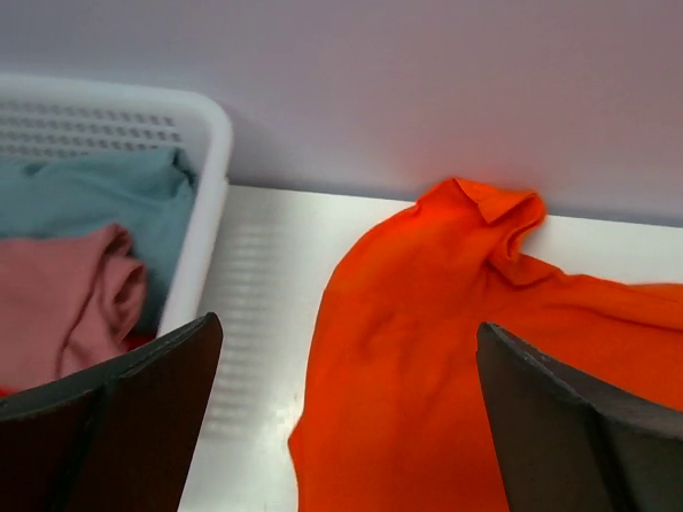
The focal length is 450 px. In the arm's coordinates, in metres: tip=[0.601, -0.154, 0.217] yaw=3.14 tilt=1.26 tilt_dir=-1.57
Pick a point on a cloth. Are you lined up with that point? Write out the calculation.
Cloth: at (392, 440)
Where the gripper would land if lowered vertically: (357, 397)
Offset right in the picture ≈ 0.024 m
Offset up in the picture ≈ -0.029 m
Picture right, in the arm's axes = (cos(yaw), sin(yaw)) = (cos(3.14), sin(3.14)) = (-1.000, 0.002)
Picture up, in the arm's axes = (-sin(yaw), cos(yaw)) = (-0.002, -1.000)
Move = offset right × picture right + offset up × picture up = 0.024 × (-1.000, 0.002) + (-0.029) × (-0.002, -1.000) = (-0.024, 0.029) m
Goal = tip + move = (0.601, -0.154) + (-0.024, 0.029) = (0.577, -0.125) m
Distance to move = √((-0.024)² + 0.029²) = 0.038 m
Lined up (within 0.02 m)? 0.038 ≥ 0.02, so no
